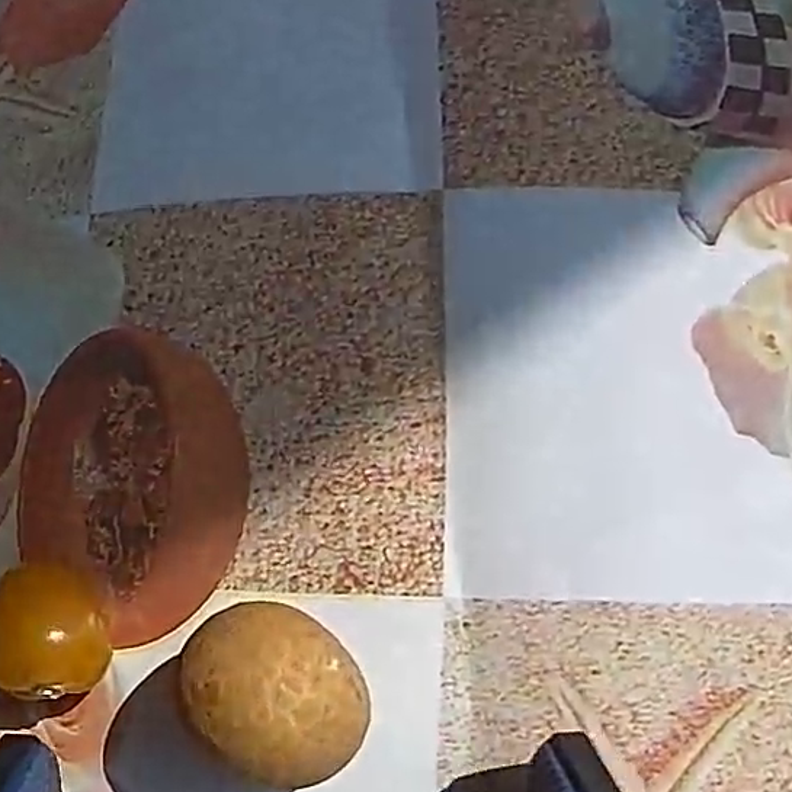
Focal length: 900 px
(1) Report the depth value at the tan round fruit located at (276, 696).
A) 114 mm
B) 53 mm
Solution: A
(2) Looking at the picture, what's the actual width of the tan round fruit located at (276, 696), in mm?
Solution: 27 mm.
